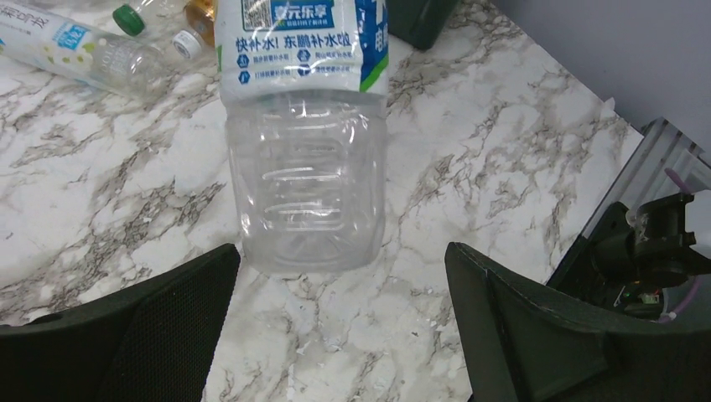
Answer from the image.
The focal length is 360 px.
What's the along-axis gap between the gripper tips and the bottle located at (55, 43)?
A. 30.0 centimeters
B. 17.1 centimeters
A
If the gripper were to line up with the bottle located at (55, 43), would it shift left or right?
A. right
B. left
B
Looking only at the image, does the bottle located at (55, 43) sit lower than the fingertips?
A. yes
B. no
B
